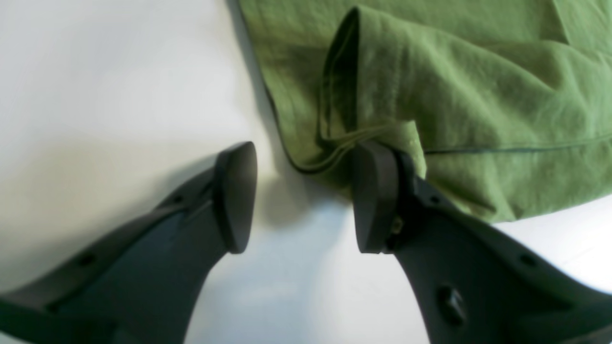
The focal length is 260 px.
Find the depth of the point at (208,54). 12.5 cm.
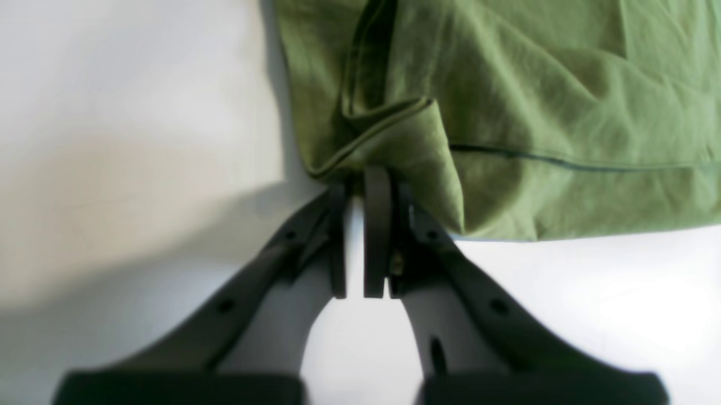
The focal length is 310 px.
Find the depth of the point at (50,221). 10.3 cm.
